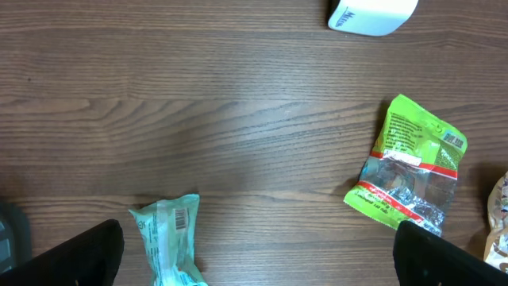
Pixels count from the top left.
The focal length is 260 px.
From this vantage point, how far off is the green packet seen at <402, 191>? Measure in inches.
12.8
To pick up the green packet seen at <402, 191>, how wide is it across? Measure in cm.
12.1
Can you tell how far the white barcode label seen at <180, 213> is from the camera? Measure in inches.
12.5
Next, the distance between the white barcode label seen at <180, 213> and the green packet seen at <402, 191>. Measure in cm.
28.1
